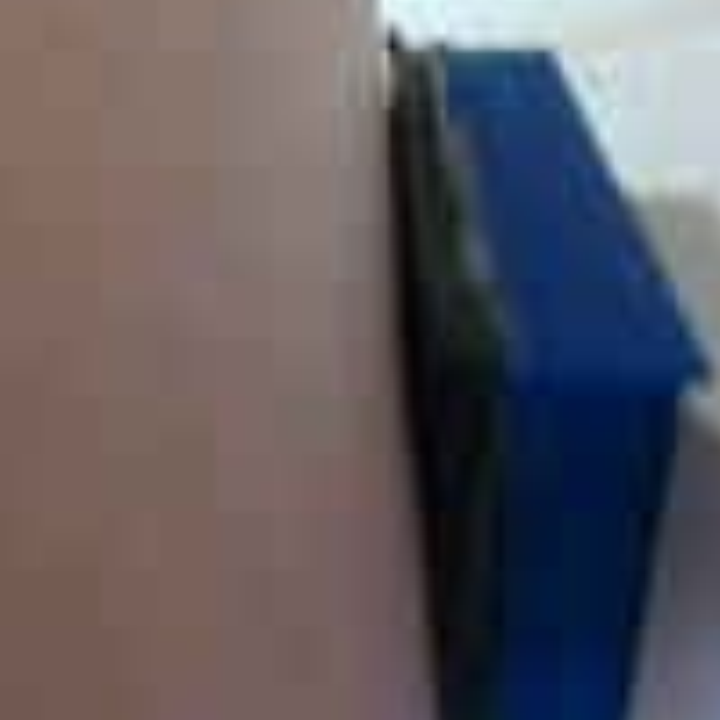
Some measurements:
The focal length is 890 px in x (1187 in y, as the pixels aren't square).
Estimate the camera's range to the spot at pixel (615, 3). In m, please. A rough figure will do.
0.19 meters
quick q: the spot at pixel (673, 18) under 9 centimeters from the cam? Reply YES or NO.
NO
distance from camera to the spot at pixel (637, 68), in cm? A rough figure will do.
19 centimeters
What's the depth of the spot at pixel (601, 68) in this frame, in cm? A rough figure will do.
19 centimeters
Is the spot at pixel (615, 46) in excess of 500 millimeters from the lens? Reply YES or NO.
NO
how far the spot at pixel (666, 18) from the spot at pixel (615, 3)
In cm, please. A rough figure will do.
1 centimeter
